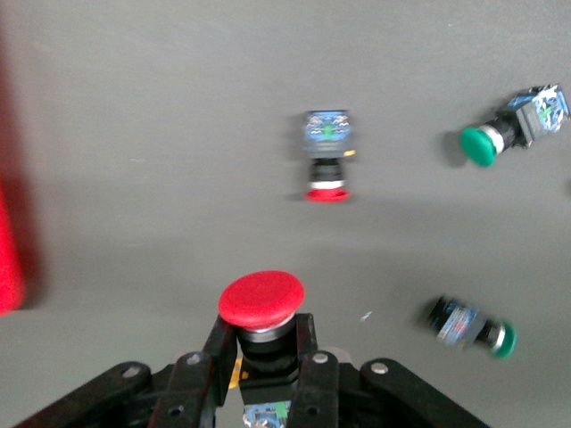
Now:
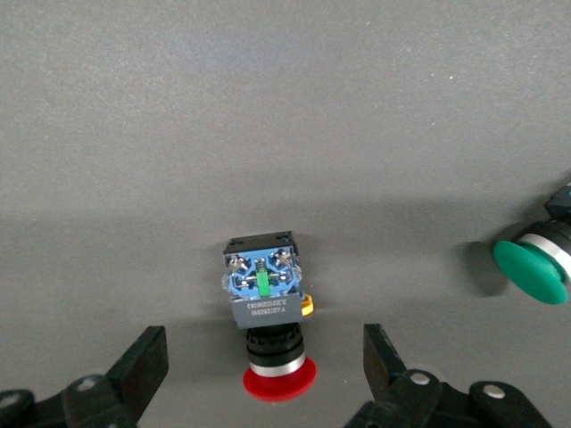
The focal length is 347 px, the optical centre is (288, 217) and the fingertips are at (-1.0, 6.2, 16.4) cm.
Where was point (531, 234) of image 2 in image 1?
[484, 125]
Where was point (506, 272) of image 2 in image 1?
[465, 147]
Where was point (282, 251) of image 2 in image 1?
[341, 115]
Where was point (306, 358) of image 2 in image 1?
[344, 184]
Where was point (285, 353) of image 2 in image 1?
[332, 175]
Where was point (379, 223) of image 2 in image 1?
[396, 112]
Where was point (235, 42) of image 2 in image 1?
out of view
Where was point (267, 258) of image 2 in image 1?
[332, 118]
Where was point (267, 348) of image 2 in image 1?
[323, 171]
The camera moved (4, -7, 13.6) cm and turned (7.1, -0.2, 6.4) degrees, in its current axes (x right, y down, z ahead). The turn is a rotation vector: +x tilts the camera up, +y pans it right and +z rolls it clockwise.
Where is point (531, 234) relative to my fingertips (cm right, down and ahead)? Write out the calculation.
Match in image 1: (484, 125)
Lens distortion: small
Without the rotation = (484, 125) rotated by (-7.1, 0.2, -6.4) degrees = (471, 149)
Parallax in y = 149 − 234 = -85 px
Pixels from centre = 149 − 217 = -68 px
Depth = (focal length × move down − pixels from centre × move ahead) / parallax = (347 × (-7) − (-68) × 13.6) / (-85) = (-2429 − (-924.8)) / (-85) = -1504.2 / (-85) = 17.7 cm
Right of the camera ≈ 12.6 cm
Down from the camera ≈ 0.8 cm
From the fingertips = (right, down, depth) − fingertips = (12.6, 0.8, 17.7) − (-1.0, 6.2, 16.4) = (13.6, -5.4, 1.3) cm
Between the fingers? no
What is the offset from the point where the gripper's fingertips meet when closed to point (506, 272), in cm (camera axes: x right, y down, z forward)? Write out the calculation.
Match in image 1: (465, 147)
Lens distortion: small
Without the rotation = (465, 147) rotated by (-7.1, 0.2, -6.4) degrees = (457, 172)
Parallax in y = 172 − 272 = -100 px
Pixels from centre = 172 − 217 = -45 px
Depth = (focal length × move down − pixels from centre × move ahead) / parallax = (347 × (-7) − (-45) × 13.6) / (-100) = (-2429 − (-612)) / (-100) = -1817 / (-100) = 18.2 cm
Right of the camera ≈ 11.6 cm
Down from the camera ≈ 2.9 cm
From the fingertips = (right, down, depth) − fingertips = (11.6, 2.9, 18.2) − (-1.0, 6.2, 16.4) = (12.6, -3.3, 1.8) cm
Between the fingers? no
